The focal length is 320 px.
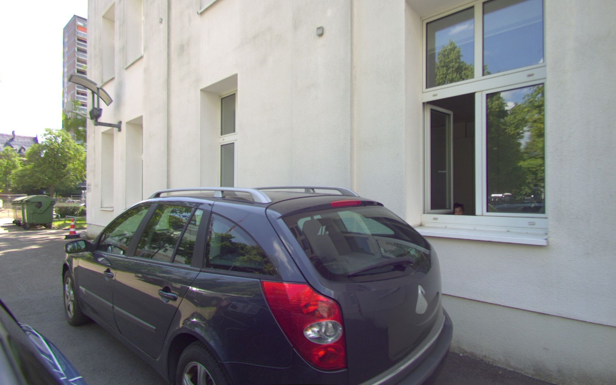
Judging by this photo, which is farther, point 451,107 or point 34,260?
point 34,260

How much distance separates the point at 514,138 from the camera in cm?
660

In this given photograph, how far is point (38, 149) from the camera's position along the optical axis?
50.4 meters

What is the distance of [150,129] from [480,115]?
6.47 meters

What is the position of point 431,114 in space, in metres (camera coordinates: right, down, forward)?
(1.40, -0.82, 3.50)

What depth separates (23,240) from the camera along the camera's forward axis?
33.1 feet

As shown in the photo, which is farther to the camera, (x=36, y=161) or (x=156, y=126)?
(x=36, y=161)

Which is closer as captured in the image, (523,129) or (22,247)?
(523,129)

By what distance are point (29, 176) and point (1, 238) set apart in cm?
4956

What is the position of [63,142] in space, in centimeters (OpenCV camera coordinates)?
(-3902, -774, 5216)

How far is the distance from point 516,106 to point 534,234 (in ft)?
16.8

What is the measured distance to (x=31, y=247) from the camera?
28.5ft

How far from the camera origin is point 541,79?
2.81 metres

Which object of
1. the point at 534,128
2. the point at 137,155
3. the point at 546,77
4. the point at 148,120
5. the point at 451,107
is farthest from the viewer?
the point at 137,155

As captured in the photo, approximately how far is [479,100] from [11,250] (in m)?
11.0

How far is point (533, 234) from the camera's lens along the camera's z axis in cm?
279

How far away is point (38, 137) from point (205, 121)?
61.6 m

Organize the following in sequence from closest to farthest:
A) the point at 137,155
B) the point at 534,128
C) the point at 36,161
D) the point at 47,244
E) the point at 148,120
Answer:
the point at 534,128 → the point at 148,120 → the point at 137,155 → the point at 47,244 → the point at 36,161

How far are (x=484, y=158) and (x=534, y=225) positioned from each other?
2.36 ft

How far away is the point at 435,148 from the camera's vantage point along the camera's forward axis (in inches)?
139

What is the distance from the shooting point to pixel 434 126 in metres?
3.52

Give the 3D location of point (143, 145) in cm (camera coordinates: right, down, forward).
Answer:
(-429, -120, 862)

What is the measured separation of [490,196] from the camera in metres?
3.06
